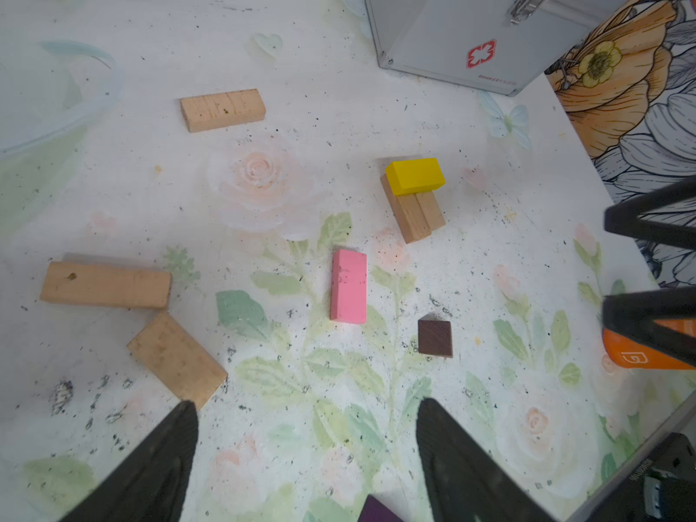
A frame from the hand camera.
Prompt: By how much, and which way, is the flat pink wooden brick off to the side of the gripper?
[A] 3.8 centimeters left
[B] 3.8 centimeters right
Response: B

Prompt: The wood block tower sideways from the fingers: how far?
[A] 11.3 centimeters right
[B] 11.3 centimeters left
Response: A

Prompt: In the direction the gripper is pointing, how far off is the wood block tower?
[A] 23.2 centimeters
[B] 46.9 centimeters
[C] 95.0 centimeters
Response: A

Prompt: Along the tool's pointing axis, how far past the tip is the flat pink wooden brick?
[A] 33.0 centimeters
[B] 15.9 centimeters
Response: B

